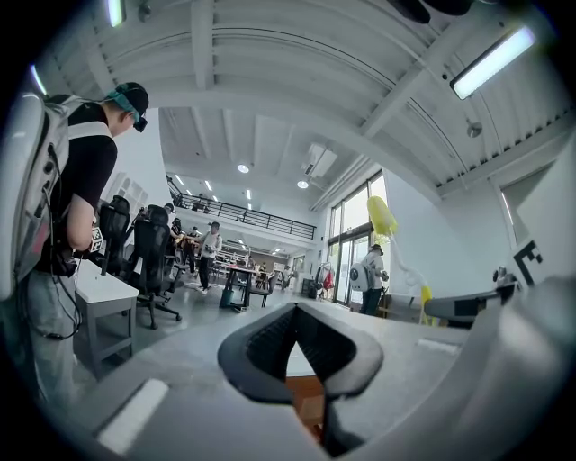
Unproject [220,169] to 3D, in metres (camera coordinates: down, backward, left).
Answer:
(-3.373, -6.209, 3.682)

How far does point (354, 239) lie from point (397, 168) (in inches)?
129.67

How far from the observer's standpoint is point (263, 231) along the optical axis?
248.89 inches

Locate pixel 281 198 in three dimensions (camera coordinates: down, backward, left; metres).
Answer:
(-1.905, -7.054, 0.549)

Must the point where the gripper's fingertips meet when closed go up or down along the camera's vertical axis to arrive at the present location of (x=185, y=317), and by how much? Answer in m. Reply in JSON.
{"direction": "down", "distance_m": 0.972}

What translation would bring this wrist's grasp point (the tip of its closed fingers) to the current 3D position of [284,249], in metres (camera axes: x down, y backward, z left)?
(0.777, -7.008, 0.364)

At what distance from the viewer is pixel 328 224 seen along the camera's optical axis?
6178 millimetres

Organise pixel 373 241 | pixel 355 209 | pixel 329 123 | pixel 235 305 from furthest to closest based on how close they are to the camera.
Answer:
1. pixel 355 209
2. pixel 373 241
3. pixel 235 305
4. pixel 329 123

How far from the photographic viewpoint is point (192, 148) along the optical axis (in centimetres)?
535.9

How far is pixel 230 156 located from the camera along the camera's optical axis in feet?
19.27

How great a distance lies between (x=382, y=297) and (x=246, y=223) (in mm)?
5851

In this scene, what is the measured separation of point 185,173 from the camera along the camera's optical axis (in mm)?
5777

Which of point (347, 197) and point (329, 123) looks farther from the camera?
point (347, 197)

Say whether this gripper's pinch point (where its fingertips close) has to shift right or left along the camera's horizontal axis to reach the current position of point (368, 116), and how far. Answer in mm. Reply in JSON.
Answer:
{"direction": "right", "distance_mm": 841}

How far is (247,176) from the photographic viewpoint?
654.7cm

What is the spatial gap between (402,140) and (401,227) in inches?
73.02

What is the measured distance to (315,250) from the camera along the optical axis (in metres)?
6.64

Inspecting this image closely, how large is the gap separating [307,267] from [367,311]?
4995 mm

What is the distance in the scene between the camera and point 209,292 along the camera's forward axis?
2.74 meters

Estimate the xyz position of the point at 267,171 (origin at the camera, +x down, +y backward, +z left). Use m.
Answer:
(-3.269, -6.615, 1.239)

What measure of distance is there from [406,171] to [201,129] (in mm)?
7274

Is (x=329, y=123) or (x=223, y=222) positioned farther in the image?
(x=223, y=222)

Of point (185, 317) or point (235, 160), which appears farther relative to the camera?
point (235, 160)

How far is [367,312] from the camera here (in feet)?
5.65

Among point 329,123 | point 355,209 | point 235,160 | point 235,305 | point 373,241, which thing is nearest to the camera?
point 329,123

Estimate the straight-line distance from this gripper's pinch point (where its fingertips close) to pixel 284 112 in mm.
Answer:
1601

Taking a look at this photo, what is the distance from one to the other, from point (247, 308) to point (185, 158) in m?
8.17
